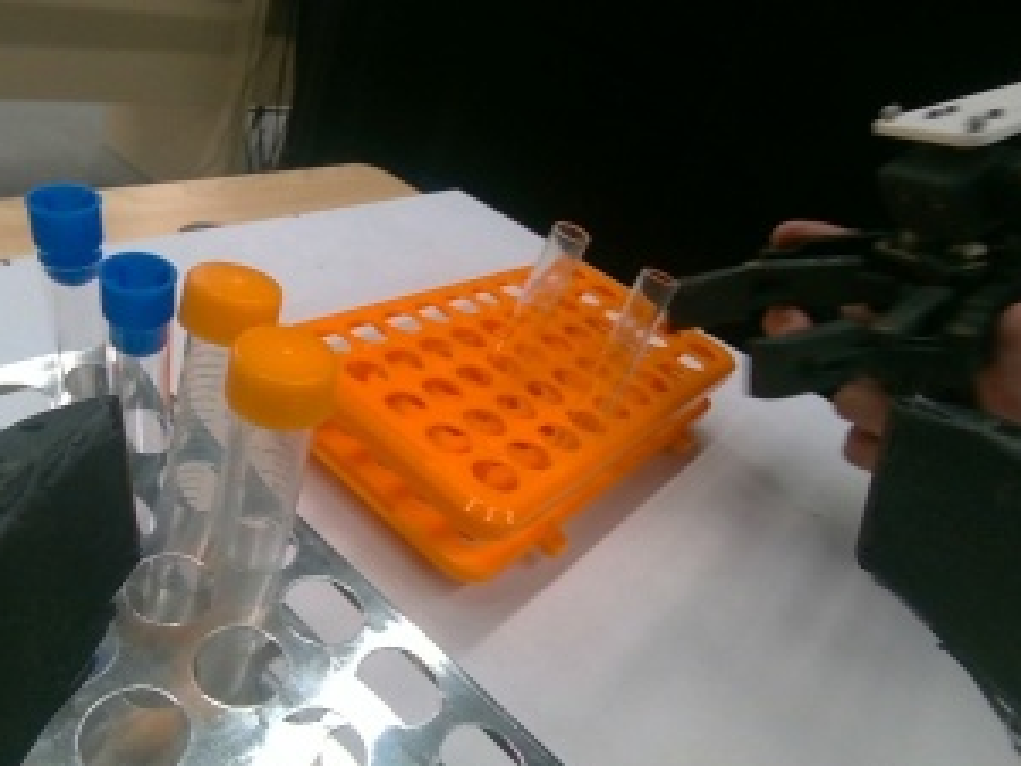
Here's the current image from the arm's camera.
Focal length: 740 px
Width-wise, the orange cap at 229,301 comes in at 2 centimetres.
The depth of the orange rack at 474,447 is 27 centimetres.
In real life, the blue cap at 141,277 is about 2 centimetres long.
From the look of it, the orange cap at 229,301 is 15 centimetres from the camera.
A straight line from the orange cap at 229,301 to the orange rack at 474,447 would be 14 centimetres long.
